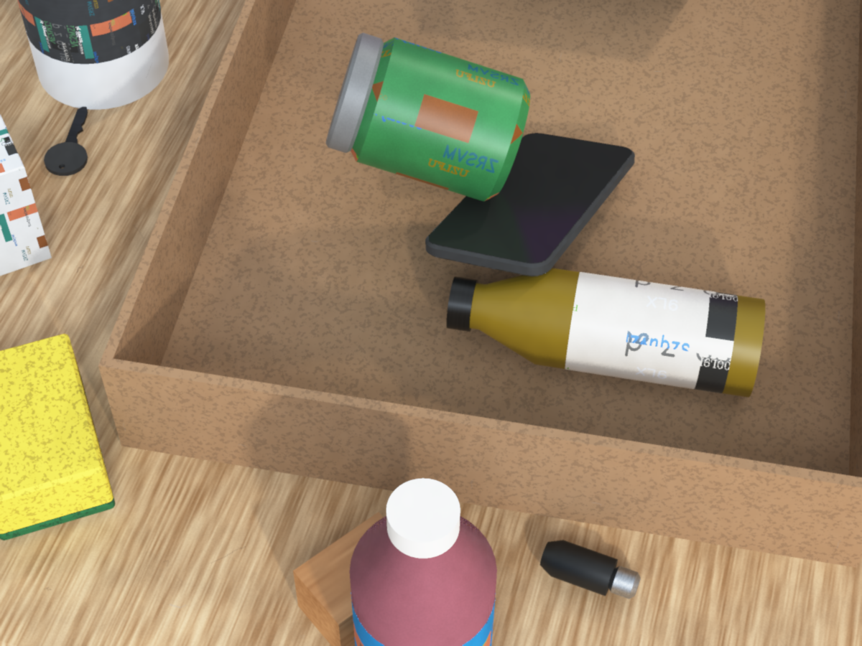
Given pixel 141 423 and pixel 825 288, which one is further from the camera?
pixel 825 288

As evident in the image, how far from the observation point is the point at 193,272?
2.957ft

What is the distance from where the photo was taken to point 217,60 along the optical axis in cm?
102.3

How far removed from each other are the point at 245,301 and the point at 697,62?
1.169ft

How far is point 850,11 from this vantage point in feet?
3.449

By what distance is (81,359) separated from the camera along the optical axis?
86.8 cm

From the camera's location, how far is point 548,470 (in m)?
0.770

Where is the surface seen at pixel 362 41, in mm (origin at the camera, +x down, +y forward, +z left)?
(-158, 847, 39)

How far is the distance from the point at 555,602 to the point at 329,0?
1.589 feet

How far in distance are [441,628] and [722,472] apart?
0.185 meters

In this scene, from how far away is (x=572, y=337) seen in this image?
2.696ft

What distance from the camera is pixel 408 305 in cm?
88.9

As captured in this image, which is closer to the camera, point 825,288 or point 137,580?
point 137,580

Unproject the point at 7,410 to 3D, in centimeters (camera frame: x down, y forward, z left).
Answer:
(4.6, 79.8, 22.4)

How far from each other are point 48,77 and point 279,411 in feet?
1.119

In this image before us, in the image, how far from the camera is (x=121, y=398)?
793 mm

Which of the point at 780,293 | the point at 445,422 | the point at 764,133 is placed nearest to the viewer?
the point at 445,422
